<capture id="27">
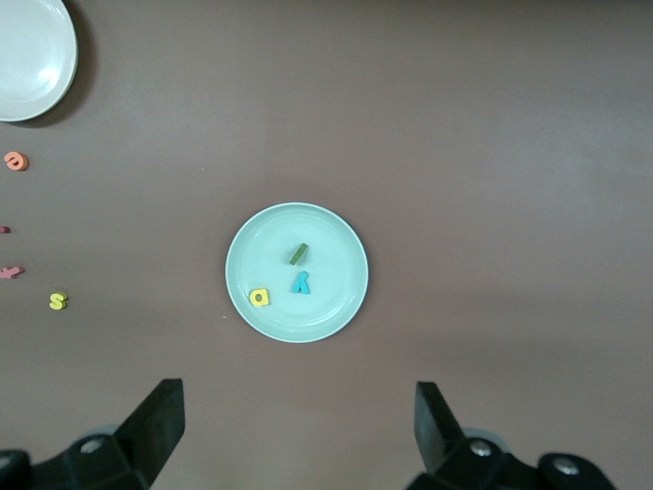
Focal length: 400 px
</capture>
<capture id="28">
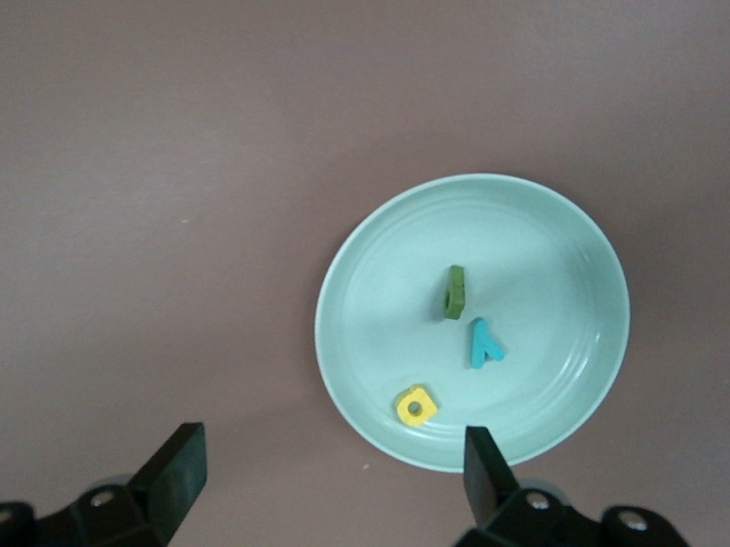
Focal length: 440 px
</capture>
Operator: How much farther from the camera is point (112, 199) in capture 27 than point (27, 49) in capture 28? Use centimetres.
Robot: 30.1 centimeters
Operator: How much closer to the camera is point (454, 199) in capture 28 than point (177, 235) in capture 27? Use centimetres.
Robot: 29.7 centimeters
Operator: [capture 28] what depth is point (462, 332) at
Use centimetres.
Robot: 30.0 centimeters
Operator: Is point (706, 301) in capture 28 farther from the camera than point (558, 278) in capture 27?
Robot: No
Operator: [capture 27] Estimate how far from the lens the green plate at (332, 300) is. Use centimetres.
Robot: 57.2 centimeters
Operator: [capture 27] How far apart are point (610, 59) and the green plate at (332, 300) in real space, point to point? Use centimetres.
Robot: 49.5 centimeters
